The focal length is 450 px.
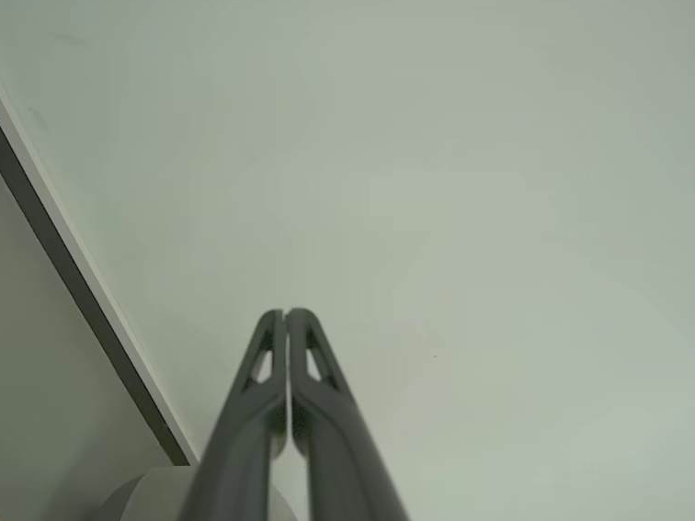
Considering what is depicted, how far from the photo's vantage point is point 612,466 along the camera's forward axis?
980 mm

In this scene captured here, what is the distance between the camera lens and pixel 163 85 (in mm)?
575

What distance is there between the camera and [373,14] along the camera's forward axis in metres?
0.56

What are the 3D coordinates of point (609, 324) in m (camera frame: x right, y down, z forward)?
(0.428, 0.108, 0.798)

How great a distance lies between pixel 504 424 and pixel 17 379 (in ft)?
2.84

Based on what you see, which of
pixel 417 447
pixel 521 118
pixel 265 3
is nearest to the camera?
pixel 265 3

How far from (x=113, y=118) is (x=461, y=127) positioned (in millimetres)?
471

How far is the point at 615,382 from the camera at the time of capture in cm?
86.2

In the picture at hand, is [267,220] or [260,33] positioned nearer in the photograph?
[260,33]

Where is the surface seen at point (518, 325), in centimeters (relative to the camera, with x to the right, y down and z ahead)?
(28.3, 11.1, 79.5)

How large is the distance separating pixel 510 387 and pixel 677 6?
605 millimetres

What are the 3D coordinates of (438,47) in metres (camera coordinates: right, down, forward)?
(0.108, -0.258, 0.579)

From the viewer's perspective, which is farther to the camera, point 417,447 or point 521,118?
point 417,447

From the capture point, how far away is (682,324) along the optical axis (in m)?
0.80

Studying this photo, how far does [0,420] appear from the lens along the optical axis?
1.743 feet

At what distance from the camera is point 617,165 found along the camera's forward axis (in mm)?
664

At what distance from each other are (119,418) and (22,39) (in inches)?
25.85

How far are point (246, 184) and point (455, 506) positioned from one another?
2.904ft

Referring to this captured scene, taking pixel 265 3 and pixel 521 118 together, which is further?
pixel 521 118

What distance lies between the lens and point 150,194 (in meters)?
0.65

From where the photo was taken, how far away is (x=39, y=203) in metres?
0.63

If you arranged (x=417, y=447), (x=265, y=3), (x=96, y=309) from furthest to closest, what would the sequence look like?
(x=417, y=447), (x=96, y=309), (x=265, y=3)

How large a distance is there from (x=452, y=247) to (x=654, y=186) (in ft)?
0.90
